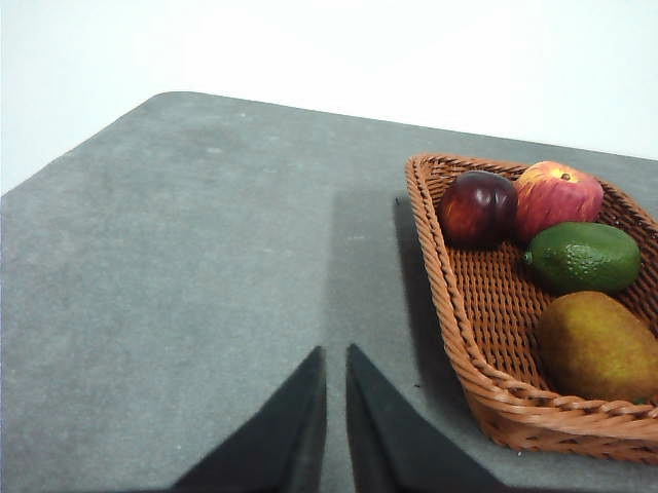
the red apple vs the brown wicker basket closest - The brown wicker basket
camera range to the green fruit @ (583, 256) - 32.9 centimeters
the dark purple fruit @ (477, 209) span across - 5.9 centimeters
